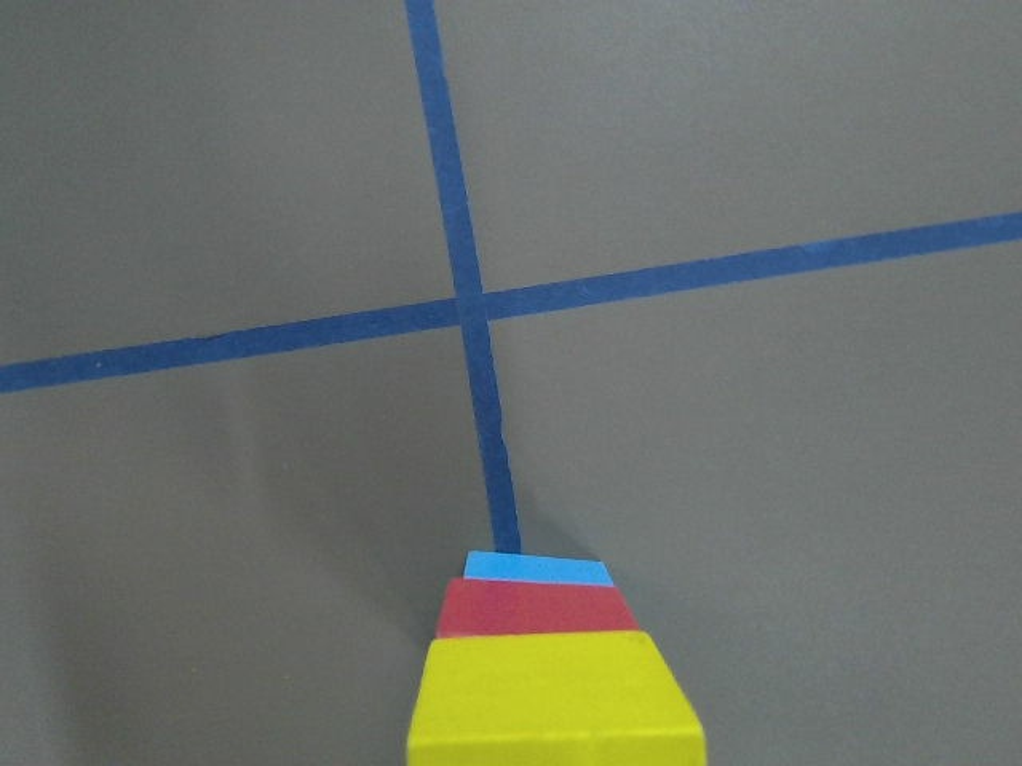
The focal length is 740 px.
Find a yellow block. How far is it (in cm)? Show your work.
Pixel: (545, 698)
Opposite edges: (419, 698), (685, 698)
Size in pixels = 685 - 419 = 266 px
Real size: about 5.5 cm
Depth = focal length * real size / size in pixels = 740 * 5.5 / 266 = 15.3 cm
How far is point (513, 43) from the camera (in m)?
0.27
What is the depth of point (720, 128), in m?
0.27
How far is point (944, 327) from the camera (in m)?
0.27
